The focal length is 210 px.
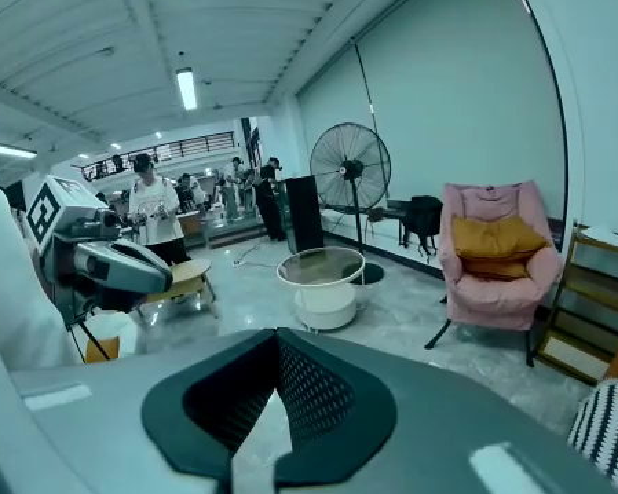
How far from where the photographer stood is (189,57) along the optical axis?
5.558 feet

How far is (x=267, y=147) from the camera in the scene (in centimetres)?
467.9

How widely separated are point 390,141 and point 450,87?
2.831 feet

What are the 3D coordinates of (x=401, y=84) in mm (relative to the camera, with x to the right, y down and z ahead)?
(970, -1568, 1637)

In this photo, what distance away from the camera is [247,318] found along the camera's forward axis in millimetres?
1688

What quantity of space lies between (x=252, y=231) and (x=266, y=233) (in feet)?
0.976

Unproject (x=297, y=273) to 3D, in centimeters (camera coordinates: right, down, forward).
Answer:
(-7.7, 19.0, 149.0)

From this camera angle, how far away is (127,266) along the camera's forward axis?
16.8cm

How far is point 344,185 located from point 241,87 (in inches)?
118.00

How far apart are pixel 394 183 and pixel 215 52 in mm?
2812

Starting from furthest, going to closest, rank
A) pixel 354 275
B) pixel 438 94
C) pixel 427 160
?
1. pixel 427 160
2. pixel 438 94
3. pixel 354 275

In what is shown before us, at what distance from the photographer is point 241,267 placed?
2773 mm

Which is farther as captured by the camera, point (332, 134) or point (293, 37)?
point (293, 37)

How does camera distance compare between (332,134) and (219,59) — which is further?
(219,59)

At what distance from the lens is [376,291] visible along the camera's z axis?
1.848m

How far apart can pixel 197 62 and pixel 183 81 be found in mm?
442

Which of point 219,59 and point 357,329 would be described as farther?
point 219,59

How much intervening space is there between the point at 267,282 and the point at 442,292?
67.34 inches

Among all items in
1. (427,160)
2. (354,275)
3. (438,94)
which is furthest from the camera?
(427,160)

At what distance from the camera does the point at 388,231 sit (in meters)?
2.248

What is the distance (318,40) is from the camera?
75.21 inches

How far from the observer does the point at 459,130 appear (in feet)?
4.556

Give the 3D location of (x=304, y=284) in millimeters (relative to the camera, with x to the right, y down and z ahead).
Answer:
(-24, 236, 1307)
